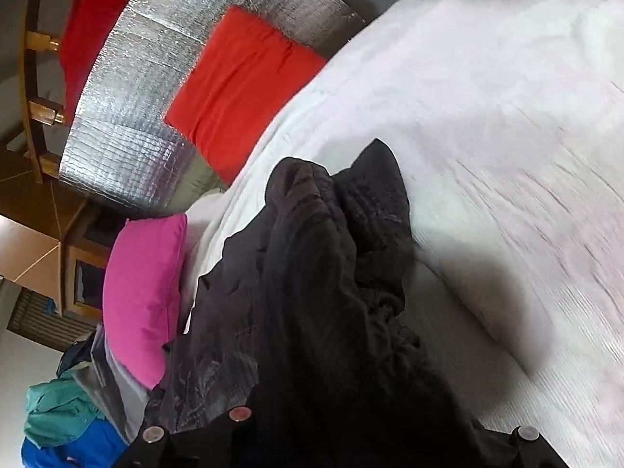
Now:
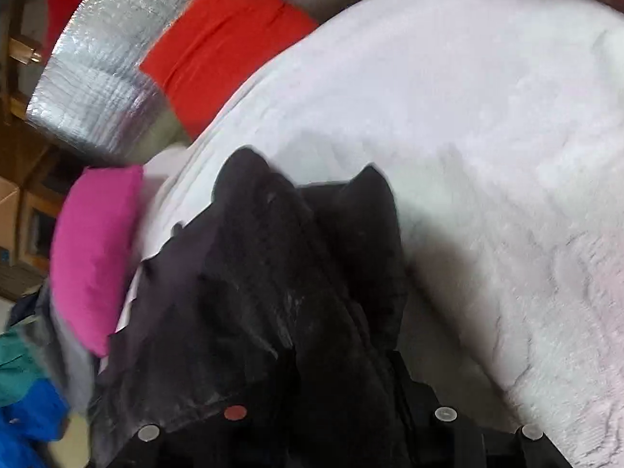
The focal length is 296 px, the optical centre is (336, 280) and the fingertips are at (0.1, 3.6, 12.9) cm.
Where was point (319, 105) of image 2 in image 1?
[343, 137]
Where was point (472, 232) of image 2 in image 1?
[489, 235]
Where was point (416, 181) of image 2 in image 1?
[433, 197]
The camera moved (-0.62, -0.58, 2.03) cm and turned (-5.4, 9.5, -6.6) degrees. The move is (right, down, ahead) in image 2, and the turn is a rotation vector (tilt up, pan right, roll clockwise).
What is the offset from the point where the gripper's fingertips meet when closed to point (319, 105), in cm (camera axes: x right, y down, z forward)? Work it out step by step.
Match in image 1: (343, 137)
Lens distortion: too large to triangulate
Estimated depth: about 25.5 cm
Right of the camera: about -1.7 cm
Down from the camera: about -17.3 cm
From the fingertips = (right, down, depth) - fingertips = (-1.7, -17.3, 25.5) - (0.1, 3.6, 12.9) = (-1.8, -20.9, 12.6) cm
Would closing now pinch that exact spot? no
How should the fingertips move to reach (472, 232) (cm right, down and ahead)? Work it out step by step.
Match in image 1: (489, 235)
Lens distortion: too large to triangulate
Estimated depth: about 13.5 cm
Right of the camera: about 6.7 cm
Down from the camera: about -2.4 cm
From the fingertips = (right, down, depth) - fingertips = (6.7, -2.4, 13.5) - (0.1, 3.6, 12.9) = (6.6, -6.0, 0.6) cm
Would closing now pinch that exact spot? no
